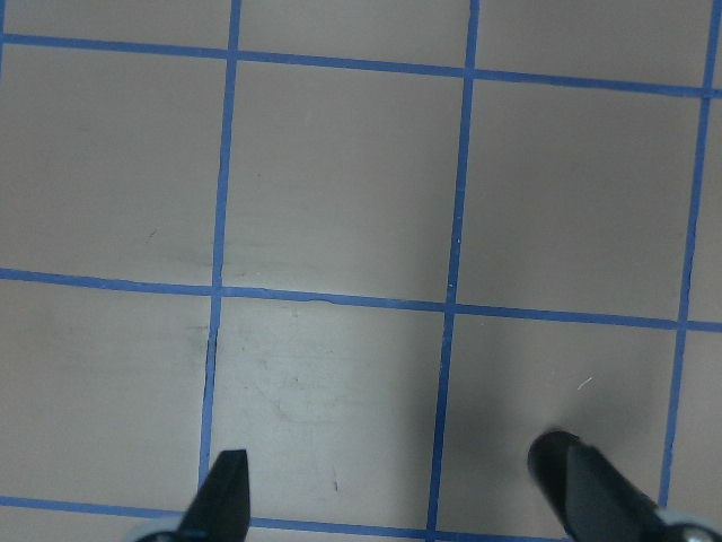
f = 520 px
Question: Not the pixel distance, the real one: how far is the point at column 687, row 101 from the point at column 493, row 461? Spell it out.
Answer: Seventeen inches

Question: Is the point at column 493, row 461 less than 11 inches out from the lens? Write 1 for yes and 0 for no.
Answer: 0

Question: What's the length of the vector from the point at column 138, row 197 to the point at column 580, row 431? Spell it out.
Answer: Twenty inches

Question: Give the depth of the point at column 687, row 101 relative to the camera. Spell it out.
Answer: Twenty-one inches

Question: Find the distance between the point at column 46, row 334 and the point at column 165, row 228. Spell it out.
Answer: Six inches

